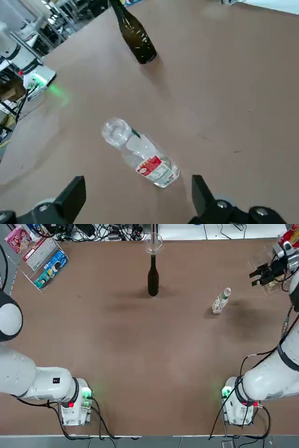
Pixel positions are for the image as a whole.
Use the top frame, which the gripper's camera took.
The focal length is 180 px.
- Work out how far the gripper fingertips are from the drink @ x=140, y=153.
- 14.2 centimeters
